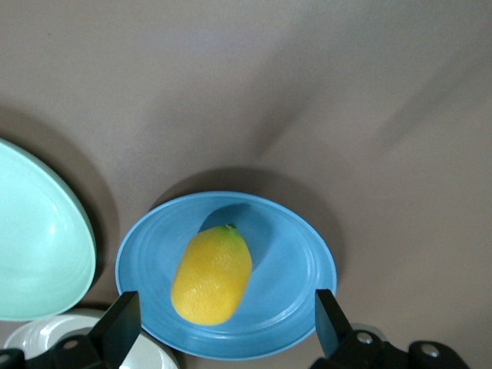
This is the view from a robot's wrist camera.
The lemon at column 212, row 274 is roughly 0.056 metres across.
